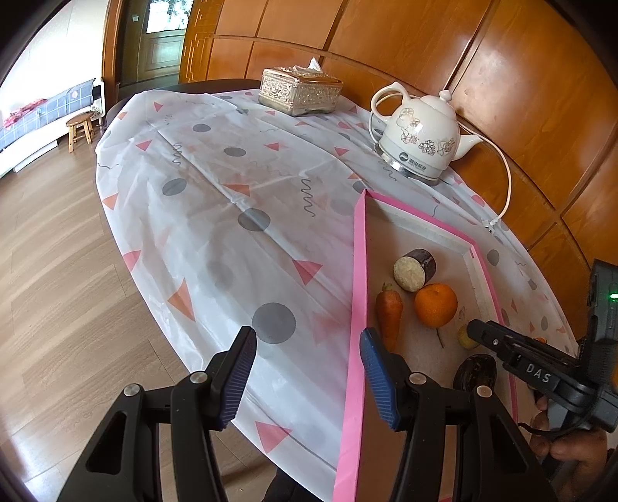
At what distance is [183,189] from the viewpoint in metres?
0.214

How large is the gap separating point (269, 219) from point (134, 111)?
0.355 meters

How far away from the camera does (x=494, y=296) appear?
0.717 ft

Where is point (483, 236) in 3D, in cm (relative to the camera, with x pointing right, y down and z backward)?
(29.9, -5.4, -32.0)

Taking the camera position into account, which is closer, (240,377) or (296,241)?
(240,377)

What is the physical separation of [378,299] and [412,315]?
0.142ft

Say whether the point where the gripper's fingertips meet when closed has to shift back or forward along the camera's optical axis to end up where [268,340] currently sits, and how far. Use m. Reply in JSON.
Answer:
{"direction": "forward", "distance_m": 0.026}

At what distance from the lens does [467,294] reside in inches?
9.69

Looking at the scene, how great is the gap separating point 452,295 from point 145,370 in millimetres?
799

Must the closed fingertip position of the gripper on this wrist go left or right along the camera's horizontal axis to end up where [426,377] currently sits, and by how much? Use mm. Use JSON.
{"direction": "right", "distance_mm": 44}

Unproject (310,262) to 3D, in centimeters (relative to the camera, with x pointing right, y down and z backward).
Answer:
(0.3, -0.6, -20.5)

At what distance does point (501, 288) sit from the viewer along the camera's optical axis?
293mm

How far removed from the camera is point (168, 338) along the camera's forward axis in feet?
0.533

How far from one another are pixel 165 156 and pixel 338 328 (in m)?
0.287

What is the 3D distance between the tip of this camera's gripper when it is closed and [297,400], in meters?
0.056

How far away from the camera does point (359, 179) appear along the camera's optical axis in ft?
1.029

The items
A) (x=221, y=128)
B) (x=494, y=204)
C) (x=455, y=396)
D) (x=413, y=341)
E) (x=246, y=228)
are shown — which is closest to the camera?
(x=455, y=396)

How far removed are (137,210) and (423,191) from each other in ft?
1.363

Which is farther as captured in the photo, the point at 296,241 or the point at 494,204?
the point at 494,204

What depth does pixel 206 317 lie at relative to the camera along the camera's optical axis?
166mm

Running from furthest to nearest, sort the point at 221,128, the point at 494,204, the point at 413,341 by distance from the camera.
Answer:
the point at 494,204, the point at 221,128, the point at 413,341

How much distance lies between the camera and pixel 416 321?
0.647 feet

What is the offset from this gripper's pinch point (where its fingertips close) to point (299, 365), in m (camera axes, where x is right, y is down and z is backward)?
(-0.005, 0.031, -0.022)

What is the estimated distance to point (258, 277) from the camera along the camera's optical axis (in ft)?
0.595

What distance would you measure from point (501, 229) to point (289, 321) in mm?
535

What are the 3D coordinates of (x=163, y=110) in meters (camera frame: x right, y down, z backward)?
(-0.279, -0.307, -0.321)

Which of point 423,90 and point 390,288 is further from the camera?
point 423,90
